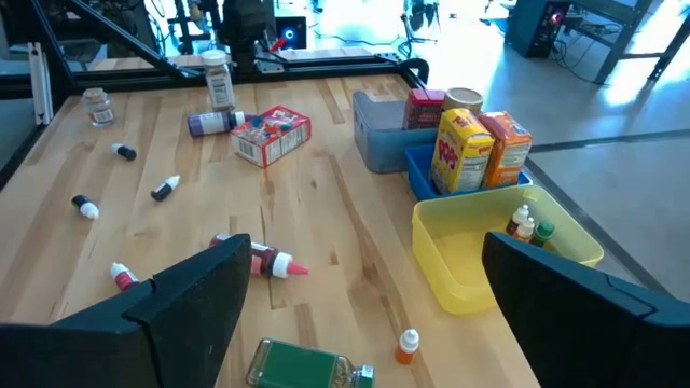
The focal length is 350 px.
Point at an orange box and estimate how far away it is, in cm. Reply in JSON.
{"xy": [511, 135], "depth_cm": 43.2}
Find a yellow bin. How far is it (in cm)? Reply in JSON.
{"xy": [454, 220], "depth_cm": 45.4}
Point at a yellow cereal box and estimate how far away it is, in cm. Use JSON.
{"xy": [464, 140], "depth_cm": 42.9}
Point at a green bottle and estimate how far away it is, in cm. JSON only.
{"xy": [544, 230], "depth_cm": 40.6}
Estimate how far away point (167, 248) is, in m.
0.437
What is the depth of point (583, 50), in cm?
325.0
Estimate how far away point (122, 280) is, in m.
0.381
